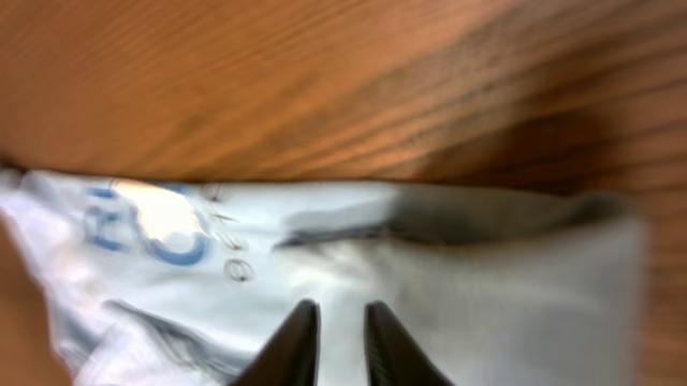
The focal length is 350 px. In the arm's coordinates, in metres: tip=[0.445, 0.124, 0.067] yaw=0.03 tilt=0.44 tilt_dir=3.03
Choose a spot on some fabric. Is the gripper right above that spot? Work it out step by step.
Fabric: at (175, 266)
Where the gripper would land: (400, 228)
Offset right in the picture: about -0.137 m
Offset up in the picture: about -0.054 m
Picture right, in the arm's axes = (cos(yaw), sin(yaw)) = (cos(0.03), sin(0.03)) = (1.000, 0.030)
Picture up, in the arm's axes = (-sin(yaw), cos(yaw)) = (-0.030, 1.000)
Move = offset right * picture right + offset up * picture up = -0.137 * (1.000, 0.030) + (-0.054) * (-0.030, 1.000) = (-0.135, -0.058) m
Goal = tip + move = (0.445, 0.124) + (-0.135, -0.058) = (0.310, 0.066) m
Distance to move = sqrt((-0.135)^2 + (-0.058)^2) = 0.147 m
Lined up (within 0.02 m)? 0.147 >= 0.02, so no
